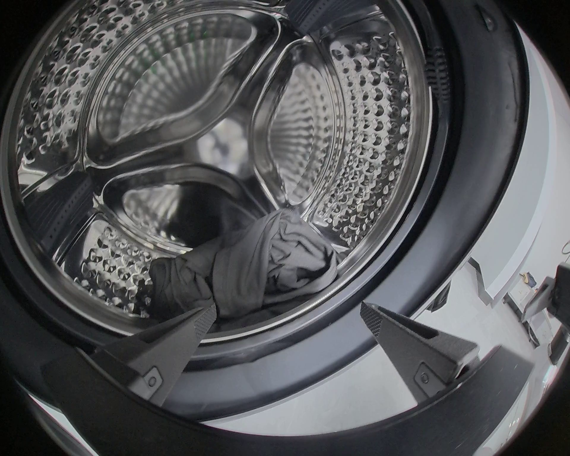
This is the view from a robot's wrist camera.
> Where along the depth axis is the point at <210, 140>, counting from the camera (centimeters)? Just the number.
19.9
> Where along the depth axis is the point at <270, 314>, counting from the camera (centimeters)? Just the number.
18.0
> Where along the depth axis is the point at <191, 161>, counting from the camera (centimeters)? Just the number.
20.1
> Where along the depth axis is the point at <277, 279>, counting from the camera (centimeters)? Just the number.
21.7
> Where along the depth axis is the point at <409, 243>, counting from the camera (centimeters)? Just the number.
12.9
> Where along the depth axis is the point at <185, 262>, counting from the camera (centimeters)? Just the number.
19.4
